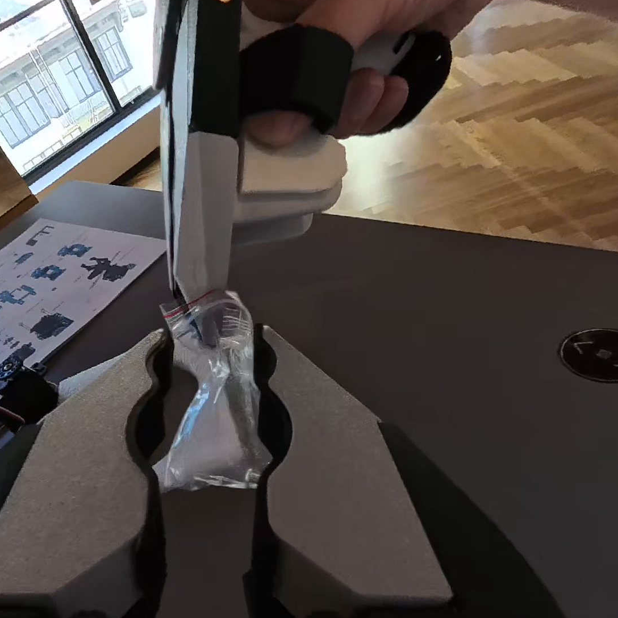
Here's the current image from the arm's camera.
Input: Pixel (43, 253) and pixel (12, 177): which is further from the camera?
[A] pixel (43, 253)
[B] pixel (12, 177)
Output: B
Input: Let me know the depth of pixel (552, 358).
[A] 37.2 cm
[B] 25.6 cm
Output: B
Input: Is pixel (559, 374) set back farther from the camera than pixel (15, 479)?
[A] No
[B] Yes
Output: B
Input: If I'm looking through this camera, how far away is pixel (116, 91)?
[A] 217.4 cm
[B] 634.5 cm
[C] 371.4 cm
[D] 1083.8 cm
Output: C
